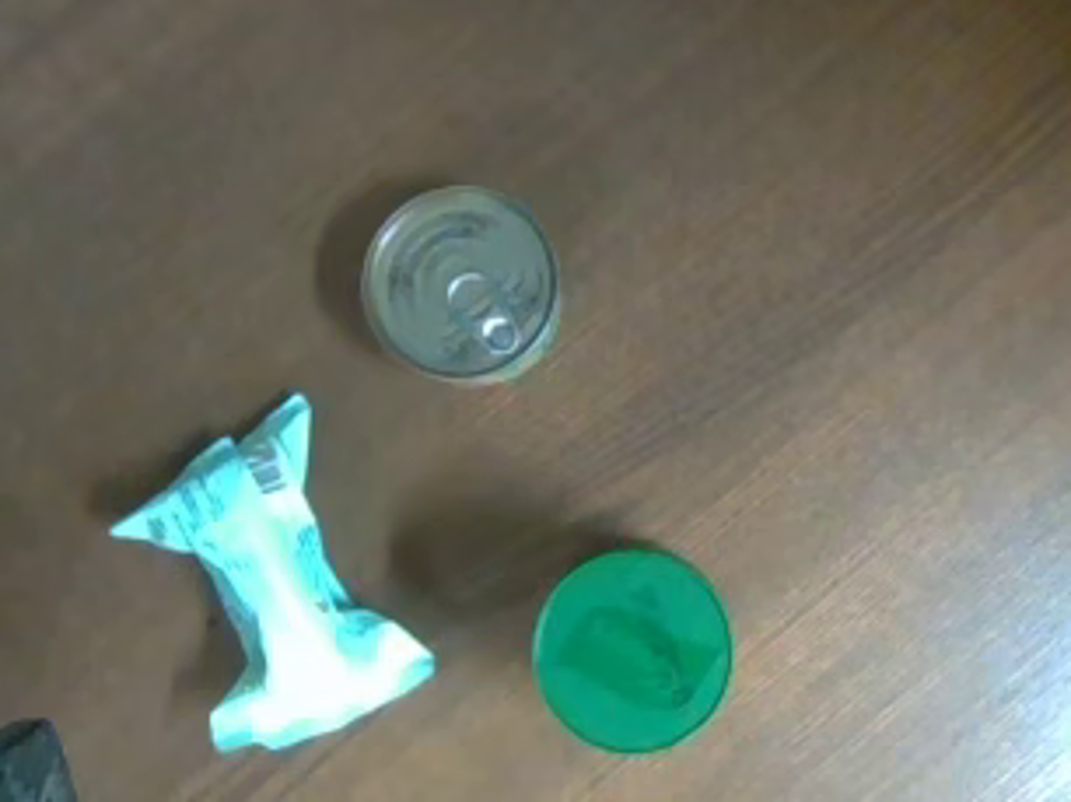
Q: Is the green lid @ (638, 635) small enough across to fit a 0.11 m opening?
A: Yes.
